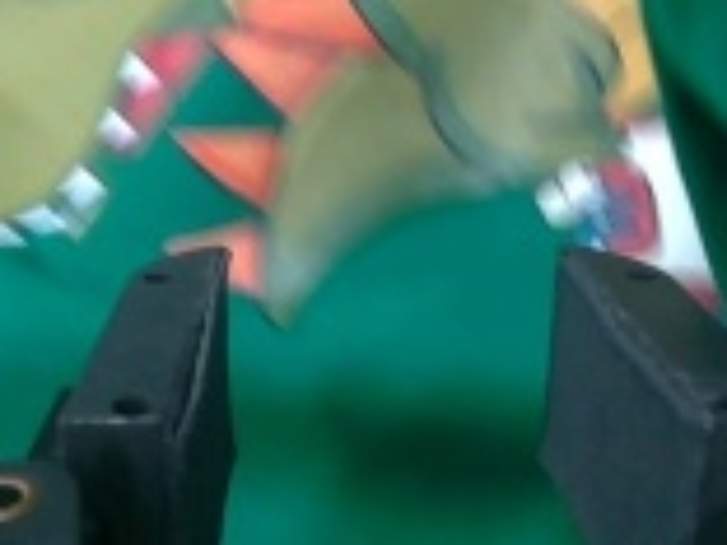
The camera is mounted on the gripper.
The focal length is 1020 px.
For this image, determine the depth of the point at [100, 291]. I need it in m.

Maybe 0.16 metres.

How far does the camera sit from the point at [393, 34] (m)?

Somewhere near 0.17 metres.

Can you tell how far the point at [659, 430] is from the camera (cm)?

It's 8 centimetres away.

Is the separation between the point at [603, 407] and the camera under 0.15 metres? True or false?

true

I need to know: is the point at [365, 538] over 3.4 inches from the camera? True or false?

true

